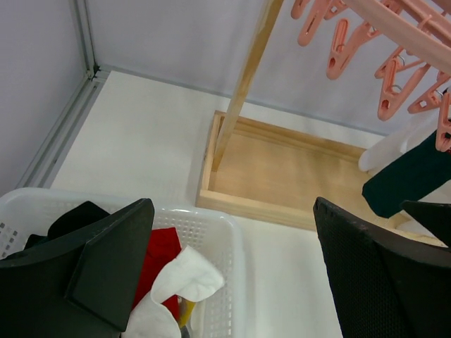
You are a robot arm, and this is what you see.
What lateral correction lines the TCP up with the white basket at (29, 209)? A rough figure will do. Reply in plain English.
About 293 mm left, I think.
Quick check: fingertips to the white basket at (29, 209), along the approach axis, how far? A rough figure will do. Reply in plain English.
126 mm or so.
